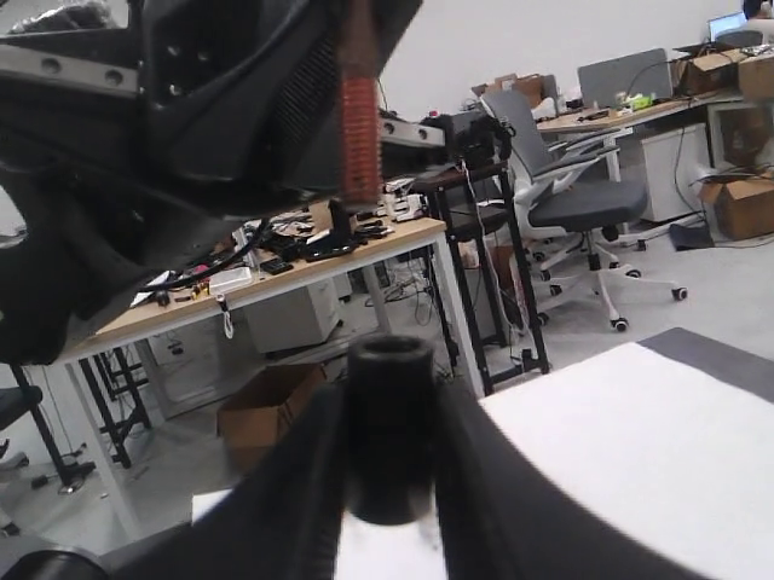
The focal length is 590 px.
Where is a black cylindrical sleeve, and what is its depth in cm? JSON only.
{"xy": [390, 417], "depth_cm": 10.9}
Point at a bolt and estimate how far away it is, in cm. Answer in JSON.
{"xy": [359, 134], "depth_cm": 13.6}
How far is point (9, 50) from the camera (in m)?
0.158
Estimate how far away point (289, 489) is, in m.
0.079
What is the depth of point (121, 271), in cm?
25.5
